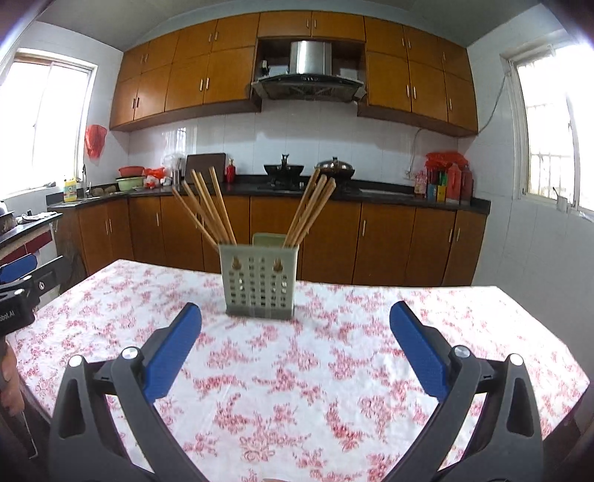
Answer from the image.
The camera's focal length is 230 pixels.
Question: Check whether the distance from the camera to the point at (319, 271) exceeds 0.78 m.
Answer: Yes

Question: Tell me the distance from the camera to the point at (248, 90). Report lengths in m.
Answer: Around 1.47 m

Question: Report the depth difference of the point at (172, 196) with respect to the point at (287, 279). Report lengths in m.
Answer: Around 1.15 m

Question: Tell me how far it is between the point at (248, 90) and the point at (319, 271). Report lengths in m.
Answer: Around 1.51 m

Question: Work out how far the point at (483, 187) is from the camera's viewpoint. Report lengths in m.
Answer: Around 1.46 m

